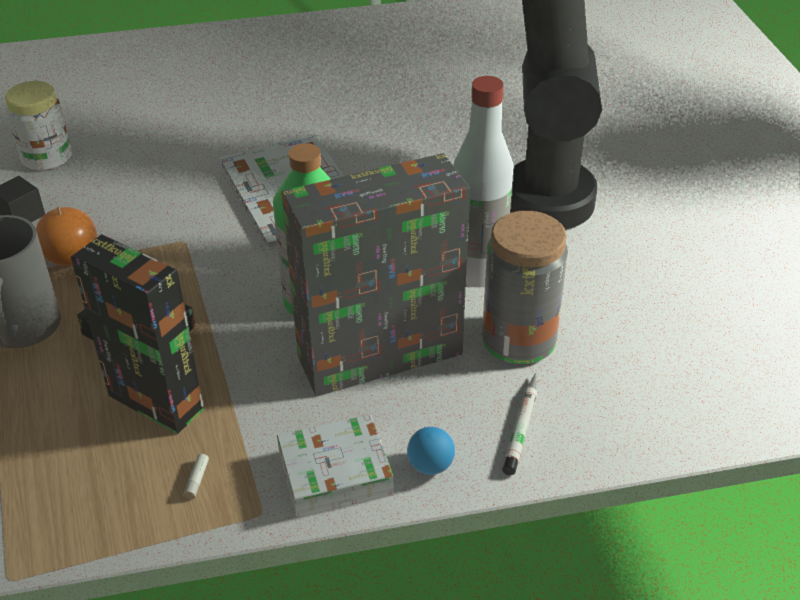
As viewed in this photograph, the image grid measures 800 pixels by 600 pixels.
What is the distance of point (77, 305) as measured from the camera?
3.760 feet

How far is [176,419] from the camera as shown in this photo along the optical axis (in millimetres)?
1001

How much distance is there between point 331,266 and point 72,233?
1.175 ft

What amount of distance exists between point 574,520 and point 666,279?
28.89 inches

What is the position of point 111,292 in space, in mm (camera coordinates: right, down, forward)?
(-246, -6, 927)

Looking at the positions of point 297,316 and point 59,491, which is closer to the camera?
point 59,491

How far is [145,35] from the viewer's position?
157.5 cm

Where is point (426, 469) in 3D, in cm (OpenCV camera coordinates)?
(2.3, 14.9, 95.5)

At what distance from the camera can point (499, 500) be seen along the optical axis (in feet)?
3.134

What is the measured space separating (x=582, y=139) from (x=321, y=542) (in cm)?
53.4

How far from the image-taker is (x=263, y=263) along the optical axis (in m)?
1.196

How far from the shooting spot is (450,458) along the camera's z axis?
0.958 meters

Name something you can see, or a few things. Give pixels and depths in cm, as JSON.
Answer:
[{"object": "box", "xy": [335, 465], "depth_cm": 95.1}, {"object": "ball", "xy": [431, 450], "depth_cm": 94.9}]

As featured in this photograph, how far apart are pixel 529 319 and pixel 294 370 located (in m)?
0.237

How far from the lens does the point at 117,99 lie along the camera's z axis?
1447mm

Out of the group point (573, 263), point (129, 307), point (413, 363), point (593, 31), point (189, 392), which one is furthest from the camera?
point (593, 31)

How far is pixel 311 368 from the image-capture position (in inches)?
40.56

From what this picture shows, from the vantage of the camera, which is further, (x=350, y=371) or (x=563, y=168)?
(x=563, y=168)
